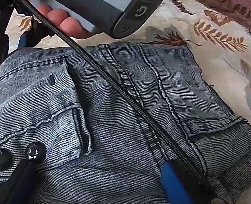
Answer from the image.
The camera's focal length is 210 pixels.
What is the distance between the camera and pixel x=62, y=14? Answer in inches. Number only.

5.0

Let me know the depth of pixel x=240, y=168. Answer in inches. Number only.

5.2

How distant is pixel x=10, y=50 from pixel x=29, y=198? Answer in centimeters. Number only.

27.5

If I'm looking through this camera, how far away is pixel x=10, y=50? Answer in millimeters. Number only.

284

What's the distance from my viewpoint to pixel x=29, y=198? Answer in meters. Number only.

0.085

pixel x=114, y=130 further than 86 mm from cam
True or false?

true

